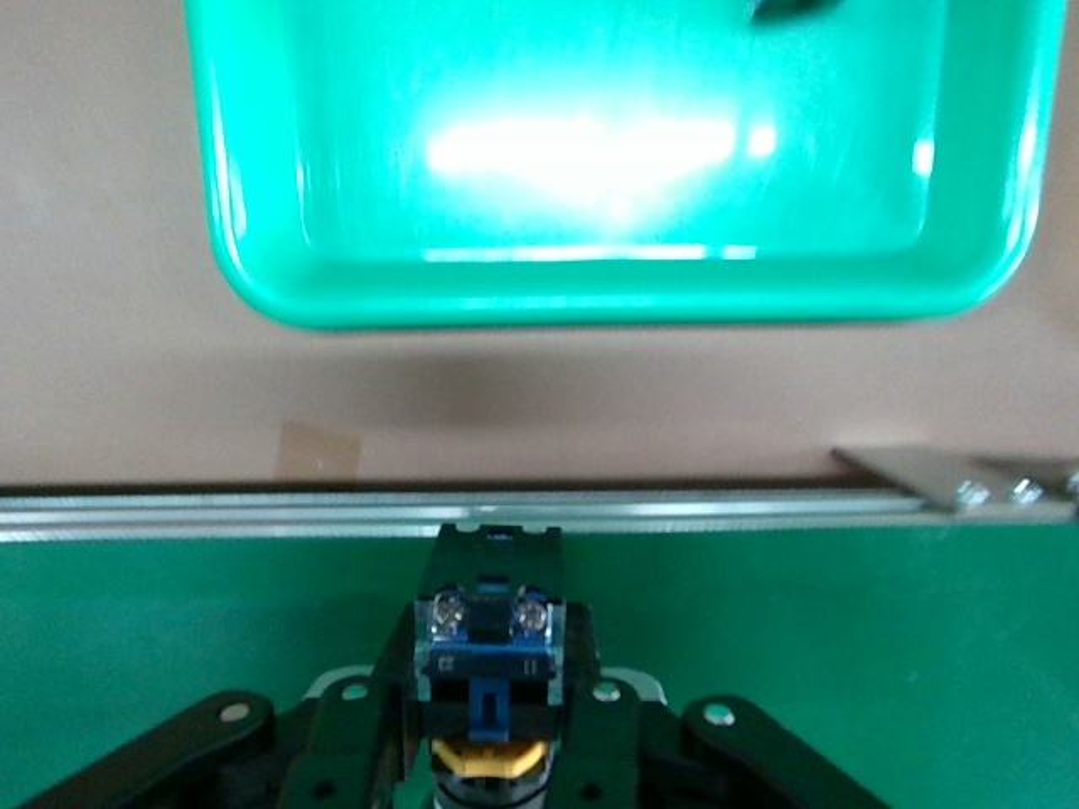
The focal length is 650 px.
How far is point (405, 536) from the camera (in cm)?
16.7
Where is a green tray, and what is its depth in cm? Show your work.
Location: (422, 160)
Edge pixels: (204, 164), (1042, 164)
Apparent size = 1042 − 204 = 838 px
True size ≈ 25.2 cm
Distance from the camera = focal length × true size ÷ apparent size = 650 × 25.2 ÷ 838 = 19.5 cm
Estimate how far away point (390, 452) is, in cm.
23.5
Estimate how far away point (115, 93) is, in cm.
21.1
